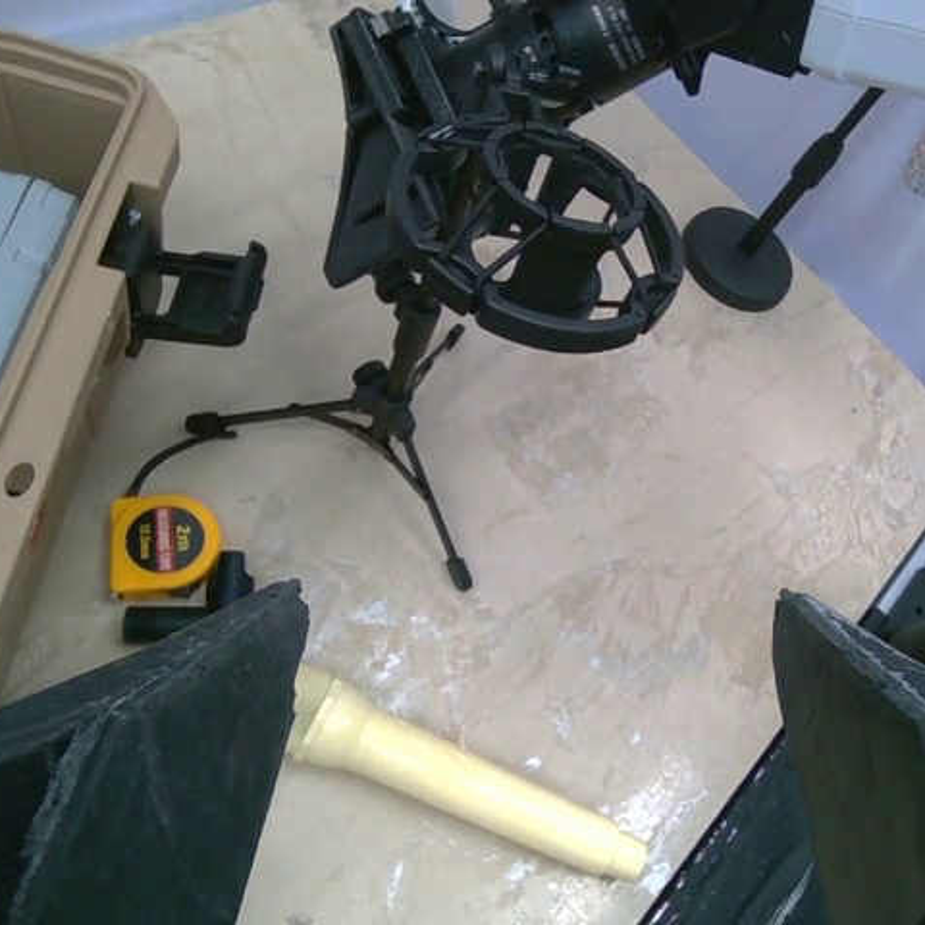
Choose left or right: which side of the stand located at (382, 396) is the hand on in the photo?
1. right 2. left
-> 1
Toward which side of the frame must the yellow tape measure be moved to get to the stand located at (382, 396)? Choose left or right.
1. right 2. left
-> 1
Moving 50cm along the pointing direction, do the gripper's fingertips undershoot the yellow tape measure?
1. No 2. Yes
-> 1
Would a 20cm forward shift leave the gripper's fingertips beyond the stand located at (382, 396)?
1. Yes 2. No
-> 2
